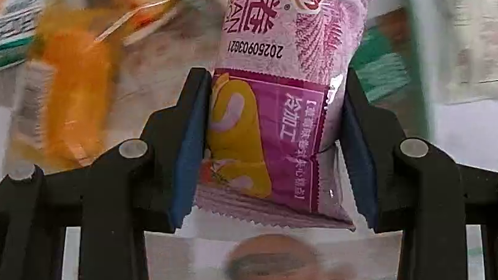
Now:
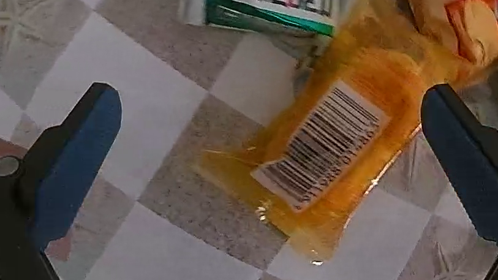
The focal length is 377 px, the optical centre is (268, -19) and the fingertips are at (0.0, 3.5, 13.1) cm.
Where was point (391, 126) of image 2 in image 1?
[62, 72]
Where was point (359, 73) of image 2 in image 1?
[38, 50]
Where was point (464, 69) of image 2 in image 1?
[136, 13]
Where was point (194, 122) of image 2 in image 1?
[11, 129]
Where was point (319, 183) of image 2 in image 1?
[37, 126]
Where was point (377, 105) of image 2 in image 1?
[49, 63]
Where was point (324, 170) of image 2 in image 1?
[37, 116]
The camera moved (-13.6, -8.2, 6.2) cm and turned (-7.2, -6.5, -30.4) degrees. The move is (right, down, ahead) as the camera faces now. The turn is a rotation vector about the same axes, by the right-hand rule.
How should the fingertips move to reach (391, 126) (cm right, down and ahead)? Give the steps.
Same point in image 1: (62, 72)
Lens distortion: too large to triangulate
Depth ~ 12.3 cm
Right of the camera ~ 4.4 cm
Down from the camera ~ 5.2 cm
From the fingertips = (right, down, depth) - fingertips = (4.4, 5.2, 12.3) - (0.0, 3.5, 13.1) = (4.4, 1.7, -0.8) cm
Between the fingers? maybe
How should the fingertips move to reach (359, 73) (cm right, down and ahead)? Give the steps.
Same point in image 1: (38, 50)
Lens distortion: too large to triangulate
Depth ~ 13.5 cm
Right of the camera ~ 3.4 cm
Down from the camera ~ 3.4 cm
From the fingertips = (right, down, depth) - fingertips = (3.4, 3.4, 13.5) - (0.0, 3.5, 13.1) = (3.4, -0.1, 0.4) cm
Between the fingers? maybe
